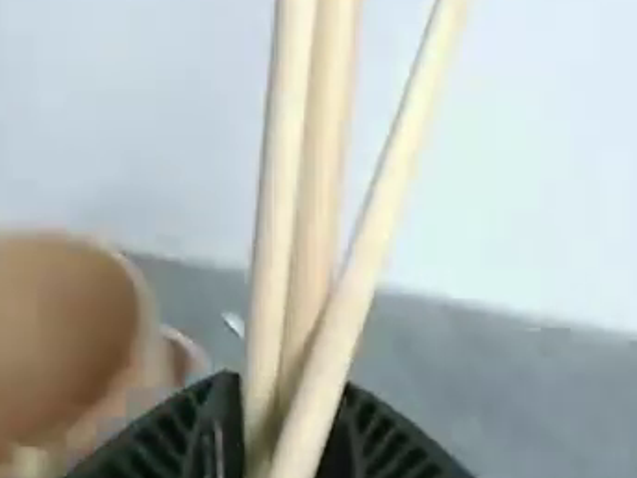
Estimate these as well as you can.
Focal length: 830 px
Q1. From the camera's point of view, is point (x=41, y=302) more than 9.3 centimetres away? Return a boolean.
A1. true

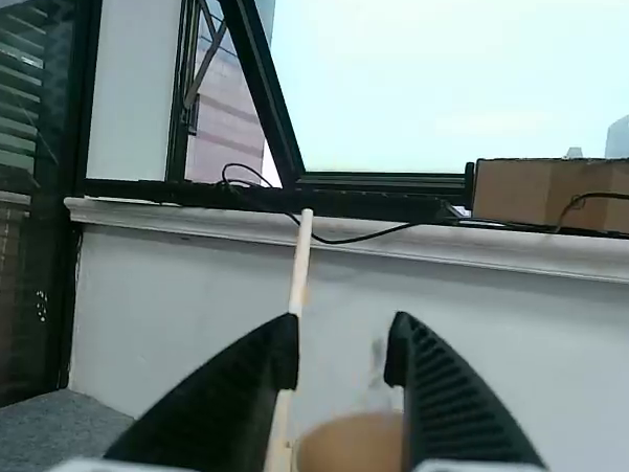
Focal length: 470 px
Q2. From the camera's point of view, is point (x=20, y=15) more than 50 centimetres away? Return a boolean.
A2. true

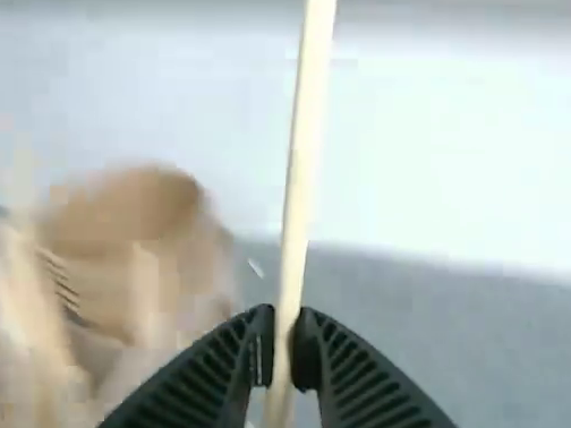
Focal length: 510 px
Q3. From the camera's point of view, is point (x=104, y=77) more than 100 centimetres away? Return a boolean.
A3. false

